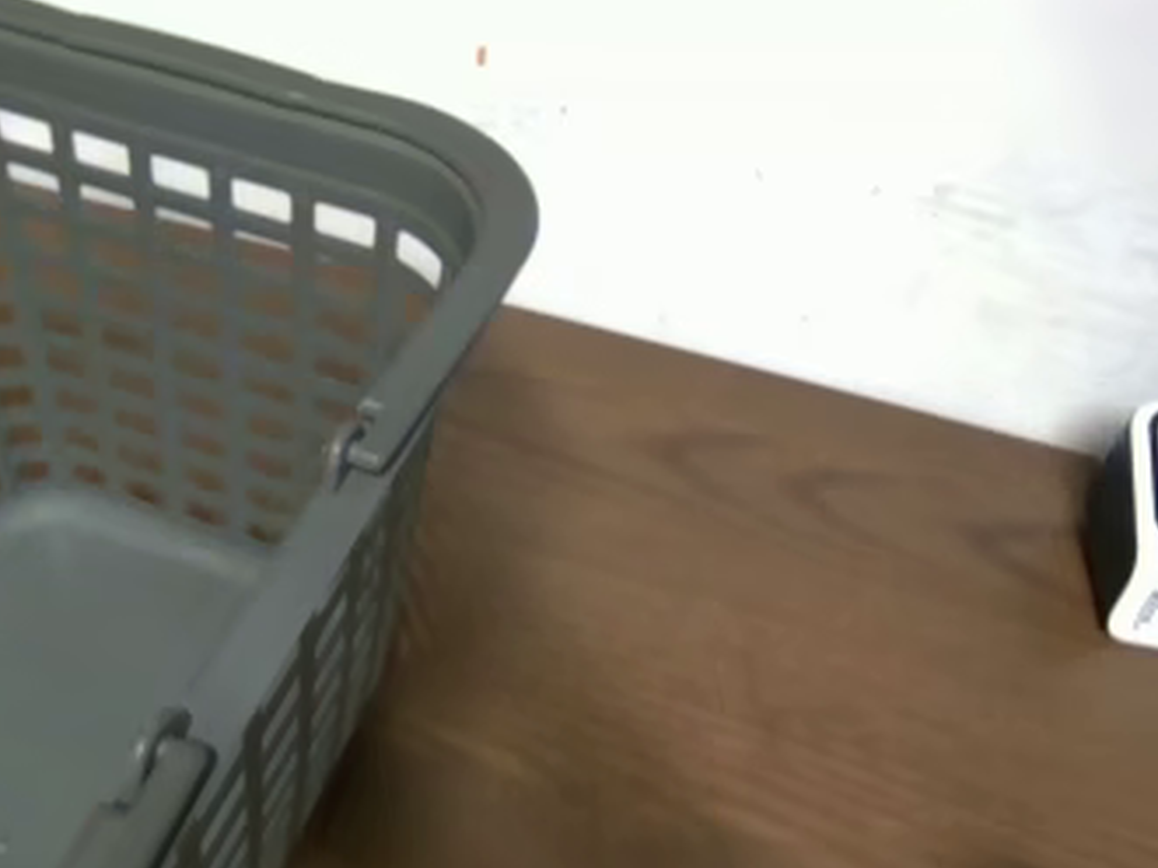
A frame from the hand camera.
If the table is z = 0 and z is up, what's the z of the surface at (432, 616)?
Roughly 0.0 centimetres
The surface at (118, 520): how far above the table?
Roughly 2.6 centimetres
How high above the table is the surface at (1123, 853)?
Roughly 0.0 centimetres
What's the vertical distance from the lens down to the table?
Roughly 49.6 centimetres
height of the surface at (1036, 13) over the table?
Roughly 25.1 centimetres
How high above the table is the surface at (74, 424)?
Roughly 7.8 centimetres
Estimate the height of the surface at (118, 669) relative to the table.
Roughly 1.6 centimetres
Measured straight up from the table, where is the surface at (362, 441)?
Roughly 27.9 centimetres
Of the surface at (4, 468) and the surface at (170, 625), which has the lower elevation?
The surface at (170, 625)
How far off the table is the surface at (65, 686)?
Roughly 1.7 centimetres
